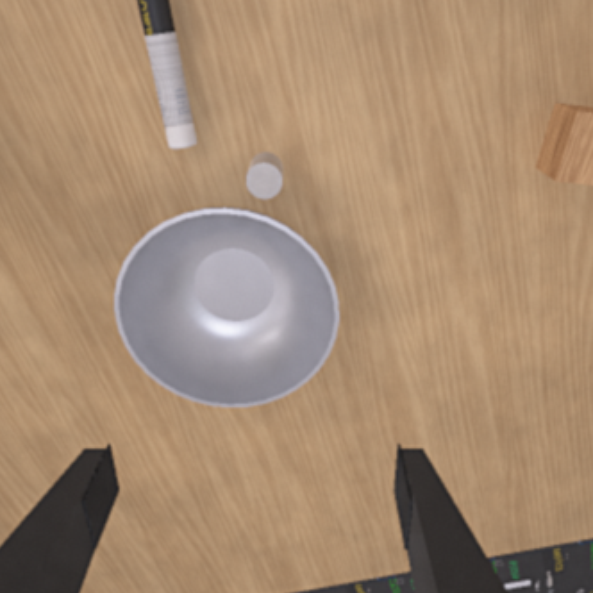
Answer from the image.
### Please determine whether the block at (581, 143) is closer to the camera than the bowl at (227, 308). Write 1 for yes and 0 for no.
1

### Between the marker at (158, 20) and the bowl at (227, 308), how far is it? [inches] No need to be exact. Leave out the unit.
8

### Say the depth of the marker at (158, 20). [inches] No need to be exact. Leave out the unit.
13

